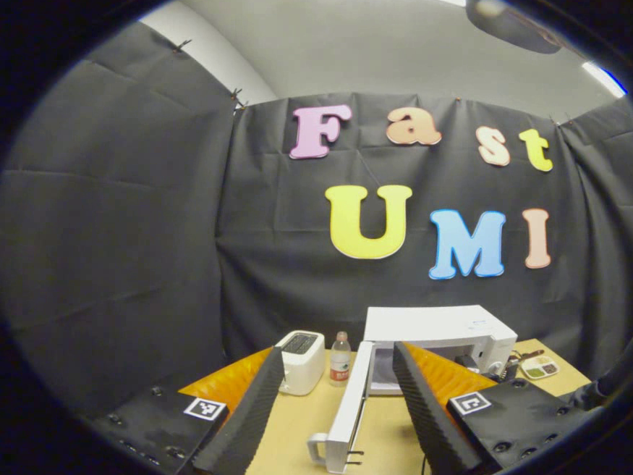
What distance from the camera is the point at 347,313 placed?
87.3cm

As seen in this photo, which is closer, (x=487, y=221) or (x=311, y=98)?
(x=487, y=221)

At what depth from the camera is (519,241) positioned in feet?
2.413

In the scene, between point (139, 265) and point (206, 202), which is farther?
point (206, 202)

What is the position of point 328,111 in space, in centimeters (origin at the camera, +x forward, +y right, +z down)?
(101.1, 4.8, -72.7)

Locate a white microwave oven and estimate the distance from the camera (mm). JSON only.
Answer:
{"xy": [444, 334], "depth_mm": 484}

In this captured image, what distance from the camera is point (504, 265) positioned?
74.7cm

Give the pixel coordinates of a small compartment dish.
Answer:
(540, 368)

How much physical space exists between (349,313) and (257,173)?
0.800 m

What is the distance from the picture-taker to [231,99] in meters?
0.984

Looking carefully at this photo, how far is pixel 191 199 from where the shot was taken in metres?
0.816

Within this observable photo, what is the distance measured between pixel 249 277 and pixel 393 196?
71.0 cm

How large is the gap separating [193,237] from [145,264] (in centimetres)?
25.6

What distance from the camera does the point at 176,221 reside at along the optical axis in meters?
0.744

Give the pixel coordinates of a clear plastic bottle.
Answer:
[340,360]

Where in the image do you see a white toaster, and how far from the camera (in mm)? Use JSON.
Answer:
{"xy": [302, 362], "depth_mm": 552}

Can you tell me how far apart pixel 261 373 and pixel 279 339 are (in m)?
0.947

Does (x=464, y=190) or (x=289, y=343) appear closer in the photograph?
(x=289, y=343)

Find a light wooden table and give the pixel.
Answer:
(299,443)

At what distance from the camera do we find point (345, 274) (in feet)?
2.927

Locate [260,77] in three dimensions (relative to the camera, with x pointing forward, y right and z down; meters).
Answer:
(1.954, -0.675, -2.048)

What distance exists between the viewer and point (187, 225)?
0.797 metres
